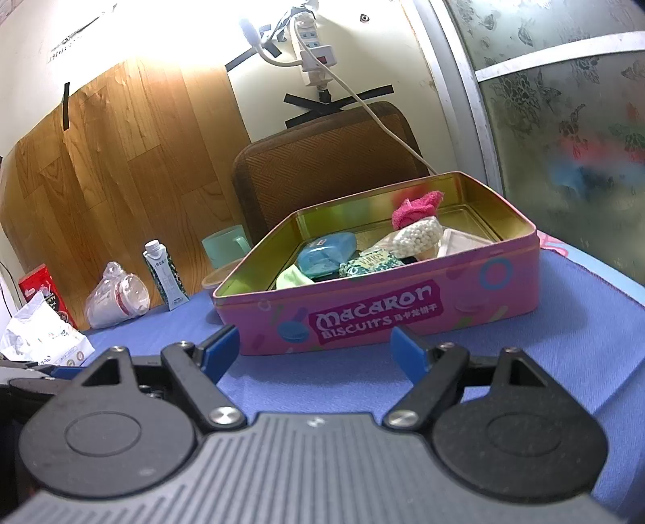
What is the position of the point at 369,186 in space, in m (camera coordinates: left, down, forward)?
(-0.107, -0.138, 0.557)

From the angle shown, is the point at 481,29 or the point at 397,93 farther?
the point at 397,93

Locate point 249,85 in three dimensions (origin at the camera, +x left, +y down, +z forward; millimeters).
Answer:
(124, -337, 507)

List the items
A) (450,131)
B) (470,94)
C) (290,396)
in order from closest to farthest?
1. (290,396)
2. (470,94)
3. (450,131)

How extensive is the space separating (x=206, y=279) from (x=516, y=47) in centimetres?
61.0

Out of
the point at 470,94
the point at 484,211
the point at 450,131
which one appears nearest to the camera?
the point at 484,211

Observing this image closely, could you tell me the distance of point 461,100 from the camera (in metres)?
0.503

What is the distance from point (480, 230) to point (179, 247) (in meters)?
0.563

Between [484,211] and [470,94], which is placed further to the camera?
[470,94]

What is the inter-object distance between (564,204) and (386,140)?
13.99 inches

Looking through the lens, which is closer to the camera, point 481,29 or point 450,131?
point 481,29

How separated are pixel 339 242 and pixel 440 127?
1.387 ft

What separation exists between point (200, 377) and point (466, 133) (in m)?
0.649

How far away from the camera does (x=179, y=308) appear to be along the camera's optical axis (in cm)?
50.0

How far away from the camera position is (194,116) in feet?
1.682

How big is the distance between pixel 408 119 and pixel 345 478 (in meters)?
0.641

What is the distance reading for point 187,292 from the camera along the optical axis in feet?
1.884

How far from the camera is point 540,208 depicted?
439 millimetres

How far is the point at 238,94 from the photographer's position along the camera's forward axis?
20.11 inches

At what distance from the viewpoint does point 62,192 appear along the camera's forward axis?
51.8 cm

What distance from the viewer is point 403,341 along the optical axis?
0.111 meters

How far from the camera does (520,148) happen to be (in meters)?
0.429

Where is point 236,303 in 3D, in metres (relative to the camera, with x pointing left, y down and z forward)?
(0.068, 0.040, 0.259)
